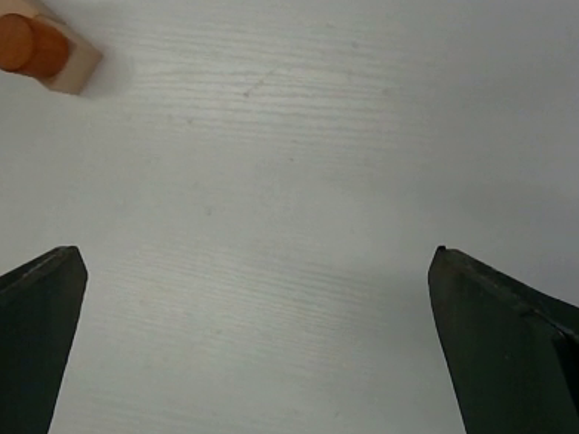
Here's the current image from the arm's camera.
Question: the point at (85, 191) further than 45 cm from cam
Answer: No.

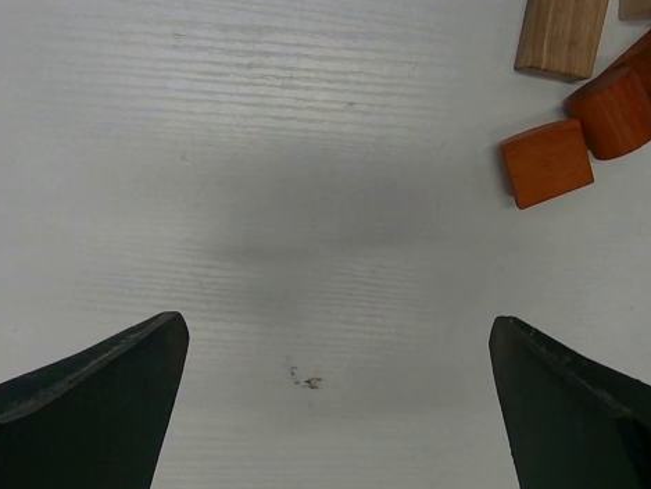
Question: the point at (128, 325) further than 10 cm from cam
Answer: Yes.

